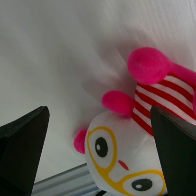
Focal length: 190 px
### Where's the loose pink toy at pixel [166, 96] relative to the claw, left or right?
Right

### How far does the loose pink toy at pixel [166, 96] lie from the point of view of this shot in millimetres? No need to be exact.
Around 183 millimetres

